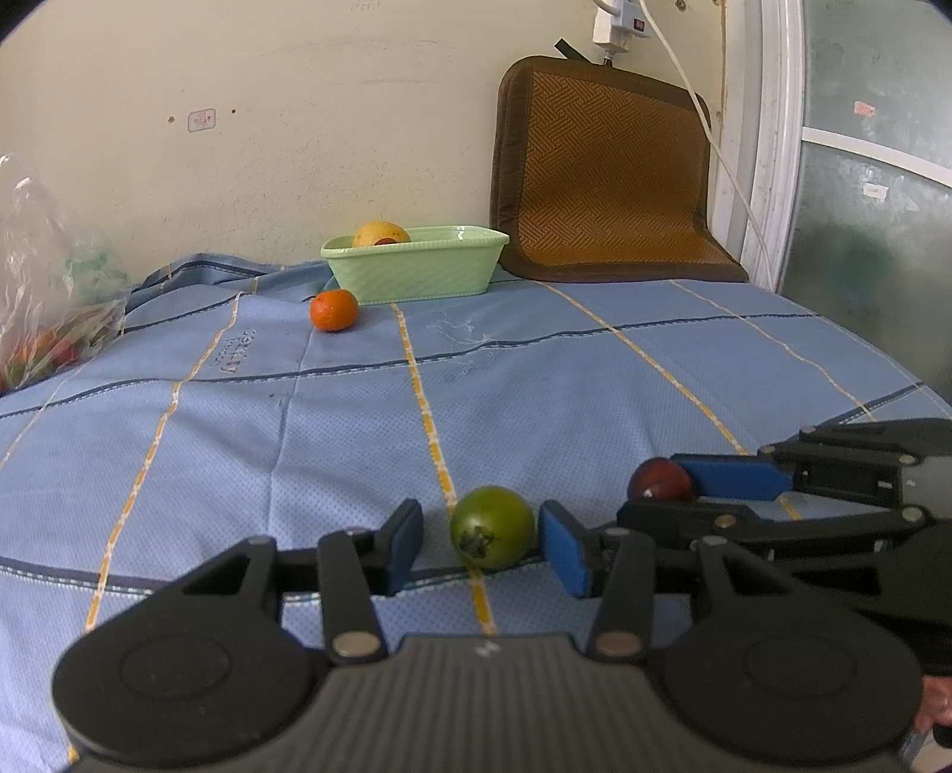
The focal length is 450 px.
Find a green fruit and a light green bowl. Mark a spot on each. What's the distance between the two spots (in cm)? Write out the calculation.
Green fruit: at (491, 524), depth ≈ 13.6 cm
Light green bowl: at (444, 261), depth ≈ 36.2 cm
Gap across the image ≈ 16.7 cm
Depth gap = 36.2 − 13.6 = 22.6 cm
Total distance = √(gap across the image² + depth gap²) = √(16.7² + 22.6²) = 28.1 cm
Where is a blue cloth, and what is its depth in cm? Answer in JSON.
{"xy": [223, 422], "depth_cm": 20.9}
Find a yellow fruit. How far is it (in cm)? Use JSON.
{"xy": [378, 232], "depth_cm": 41.5}
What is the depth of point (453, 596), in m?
0.14
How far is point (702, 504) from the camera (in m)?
0.14
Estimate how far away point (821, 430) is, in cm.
15.0
